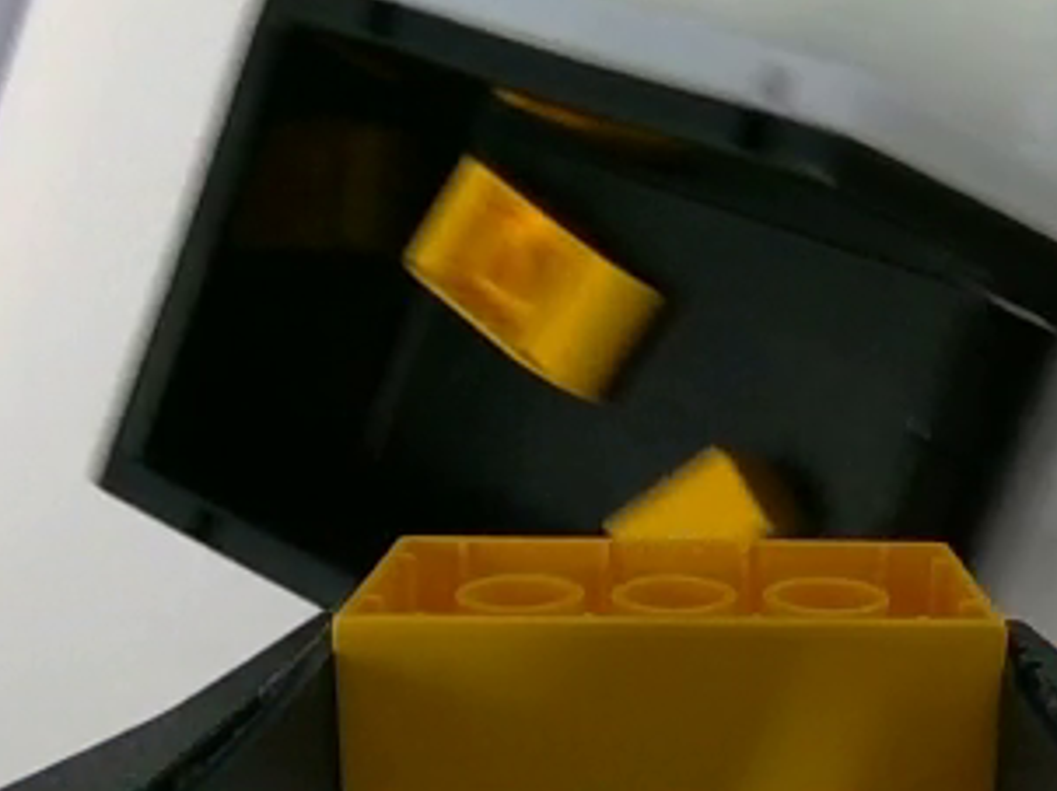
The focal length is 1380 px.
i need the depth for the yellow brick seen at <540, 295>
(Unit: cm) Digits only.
32.6
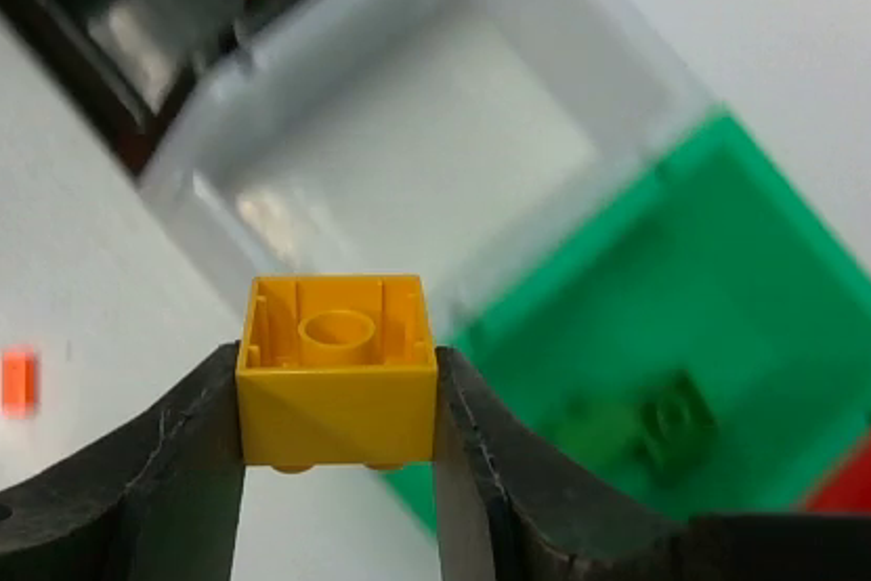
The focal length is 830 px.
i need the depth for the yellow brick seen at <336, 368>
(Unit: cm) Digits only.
13.3
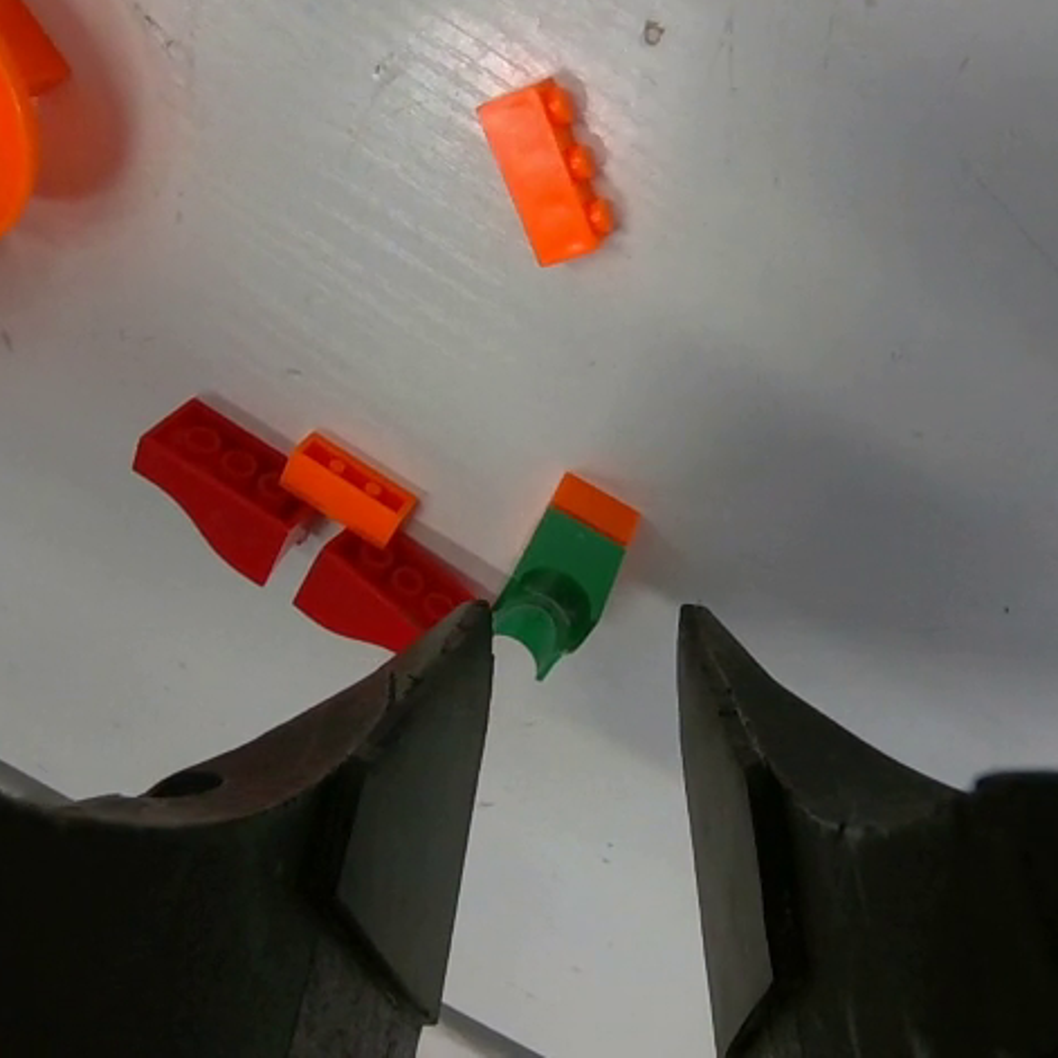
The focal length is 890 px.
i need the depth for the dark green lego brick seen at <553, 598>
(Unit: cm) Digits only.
15.2
